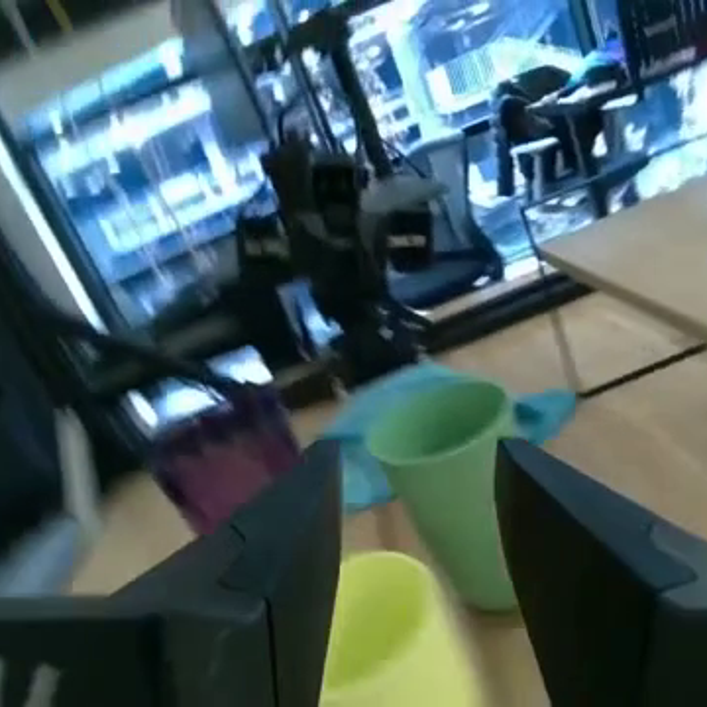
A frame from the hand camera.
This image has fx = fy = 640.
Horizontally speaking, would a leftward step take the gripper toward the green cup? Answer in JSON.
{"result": false}
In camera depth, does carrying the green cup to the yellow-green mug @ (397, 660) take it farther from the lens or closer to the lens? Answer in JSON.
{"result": "closer"}
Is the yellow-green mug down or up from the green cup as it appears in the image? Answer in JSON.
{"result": "down"}
